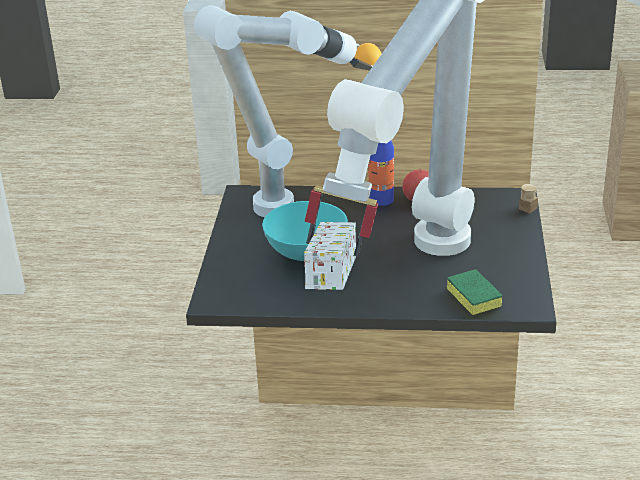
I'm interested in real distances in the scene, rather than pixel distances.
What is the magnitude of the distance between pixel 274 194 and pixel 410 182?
1.034 ft

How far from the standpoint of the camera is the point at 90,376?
3586mm

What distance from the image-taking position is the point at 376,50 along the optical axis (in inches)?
103.20

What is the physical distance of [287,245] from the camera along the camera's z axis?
2.391m

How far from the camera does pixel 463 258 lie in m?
2.447

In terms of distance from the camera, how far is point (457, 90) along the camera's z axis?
2.296 m

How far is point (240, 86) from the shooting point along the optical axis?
2.416 metres

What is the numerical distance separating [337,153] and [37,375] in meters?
1.316

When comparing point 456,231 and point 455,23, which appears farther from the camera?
point 456,231

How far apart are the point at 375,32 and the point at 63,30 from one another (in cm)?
371.9

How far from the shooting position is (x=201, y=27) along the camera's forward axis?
2.332 meters

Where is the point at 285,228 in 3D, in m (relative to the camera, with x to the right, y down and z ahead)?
(-0.077, -0.026, 2.530)

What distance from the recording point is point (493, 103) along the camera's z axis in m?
2.849

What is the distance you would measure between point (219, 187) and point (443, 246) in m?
2.188

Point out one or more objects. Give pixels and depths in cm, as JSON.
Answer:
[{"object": "box", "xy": [330, 255], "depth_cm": 200.8}, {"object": "sponge", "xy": [474, 292], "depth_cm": 228.7}]

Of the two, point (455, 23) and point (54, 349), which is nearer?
point (455, 23)

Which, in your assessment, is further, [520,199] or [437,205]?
[520,199]

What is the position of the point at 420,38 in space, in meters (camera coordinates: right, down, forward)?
(0.185, -0.371, 2.085)
